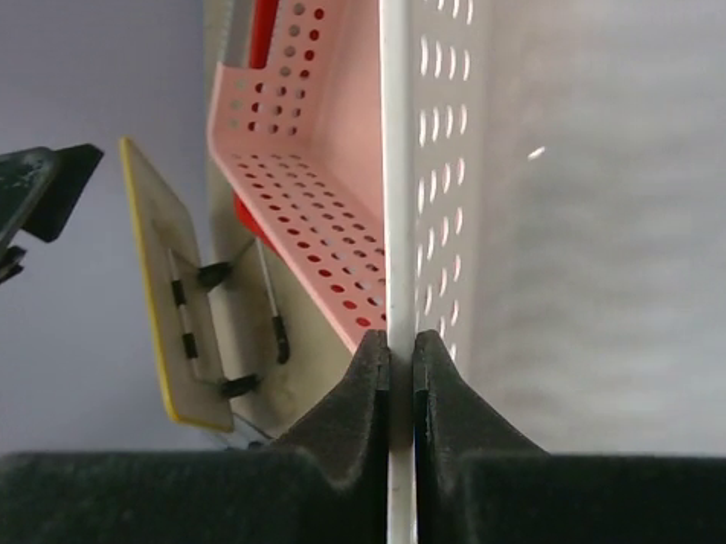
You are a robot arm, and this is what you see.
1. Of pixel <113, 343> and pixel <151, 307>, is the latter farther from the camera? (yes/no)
No.
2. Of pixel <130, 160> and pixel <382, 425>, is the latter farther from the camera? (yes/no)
No.
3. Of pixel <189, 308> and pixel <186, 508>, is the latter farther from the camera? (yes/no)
No.
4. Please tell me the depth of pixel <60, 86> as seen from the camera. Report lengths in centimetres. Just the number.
75.9
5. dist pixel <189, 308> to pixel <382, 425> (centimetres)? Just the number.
59.7
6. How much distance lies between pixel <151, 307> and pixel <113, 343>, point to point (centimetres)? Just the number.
30.4
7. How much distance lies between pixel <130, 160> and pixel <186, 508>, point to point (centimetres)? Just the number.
63.1
